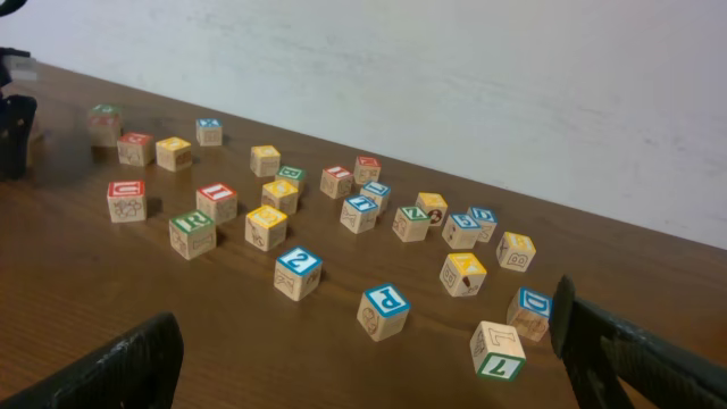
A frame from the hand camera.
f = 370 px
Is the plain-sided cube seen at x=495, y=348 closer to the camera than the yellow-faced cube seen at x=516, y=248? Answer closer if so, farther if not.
Closer

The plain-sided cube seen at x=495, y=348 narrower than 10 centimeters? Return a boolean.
True

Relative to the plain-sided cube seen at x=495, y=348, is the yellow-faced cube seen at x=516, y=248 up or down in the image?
Up

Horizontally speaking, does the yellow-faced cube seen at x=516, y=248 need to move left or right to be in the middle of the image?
Left

